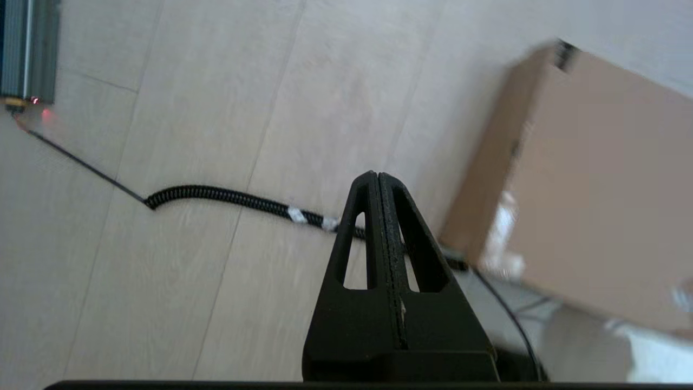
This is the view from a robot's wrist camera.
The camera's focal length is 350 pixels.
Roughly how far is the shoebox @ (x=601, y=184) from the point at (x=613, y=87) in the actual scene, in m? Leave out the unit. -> 0.125
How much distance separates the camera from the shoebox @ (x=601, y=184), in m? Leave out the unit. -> 0.438
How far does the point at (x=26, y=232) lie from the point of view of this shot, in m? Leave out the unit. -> 0.578
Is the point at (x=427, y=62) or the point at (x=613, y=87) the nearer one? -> point at (x=613, y=87)
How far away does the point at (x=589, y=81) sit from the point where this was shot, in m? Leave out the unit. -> 0.442
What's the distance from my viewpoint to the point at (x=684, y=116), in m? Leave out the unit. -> 0.444
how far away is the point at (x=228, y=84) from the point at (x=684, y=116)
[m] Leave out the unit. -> 0.632
